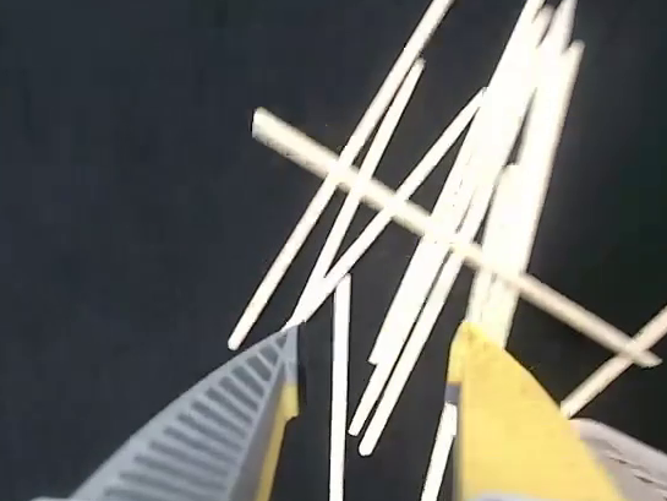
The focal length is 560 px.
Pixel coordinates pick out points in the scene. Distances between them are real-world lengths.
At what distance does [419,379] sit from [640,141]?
137mm

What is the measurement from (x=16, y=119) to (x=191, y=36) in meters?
0.079

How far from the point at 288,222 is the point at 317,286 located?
0.096 ft

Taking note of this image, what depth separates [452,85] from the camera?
9.29 inches

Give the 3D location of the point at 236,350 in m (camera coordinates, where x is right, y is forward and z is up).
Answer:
(-0.041, 0.233, -0.042)

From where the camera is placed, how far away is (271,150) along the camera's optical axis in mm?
232

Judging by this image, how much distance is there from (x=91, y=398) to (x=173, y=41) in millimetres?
152

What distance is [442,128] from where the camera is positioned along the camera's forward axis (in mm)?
236

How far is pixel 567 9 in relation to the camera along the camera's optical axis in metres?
0.236

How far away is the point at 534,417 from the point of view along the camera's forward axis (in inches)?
4.00

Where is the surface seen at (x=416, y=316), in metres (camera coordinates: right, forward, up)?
(0.035, 0.231, -0.027)

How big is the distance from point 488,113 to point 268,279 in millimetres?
115

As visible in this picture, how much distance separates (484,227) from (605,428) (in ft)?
0.327

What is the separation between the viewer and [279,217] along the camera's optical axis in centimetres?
23.3

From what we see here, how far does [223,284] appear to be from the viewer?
0.232 meters

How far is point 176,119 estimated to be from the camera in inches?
9.07

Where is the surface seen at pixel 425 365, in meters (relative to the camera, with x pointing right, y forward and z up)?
(0.039, 0.235, -0.049)

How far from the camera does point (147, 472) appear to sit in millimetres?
86
